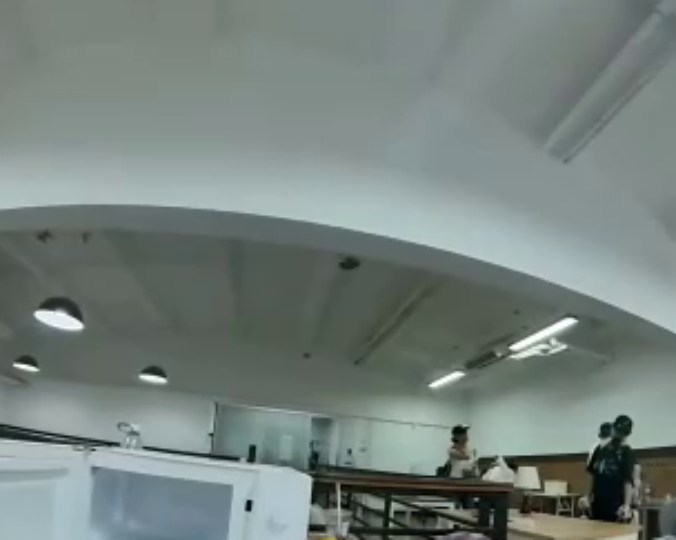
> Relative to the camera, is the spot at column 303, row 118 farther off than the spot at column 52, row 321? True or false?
False
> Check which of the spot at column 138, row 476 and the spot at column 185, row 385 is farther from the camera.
The spot at column 185, row 385
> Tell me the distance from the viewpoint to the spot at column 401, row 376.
Around 5.04 m
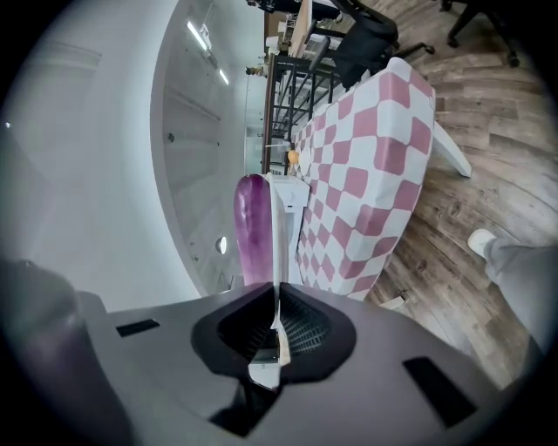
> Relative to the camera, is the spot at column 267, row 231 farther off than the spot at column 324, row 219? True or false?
False
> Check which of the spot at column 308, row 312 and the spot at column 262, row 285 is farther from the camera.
The spot at column 262, row 285
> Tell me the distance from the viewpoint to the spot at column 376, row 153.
Around 0.20 m
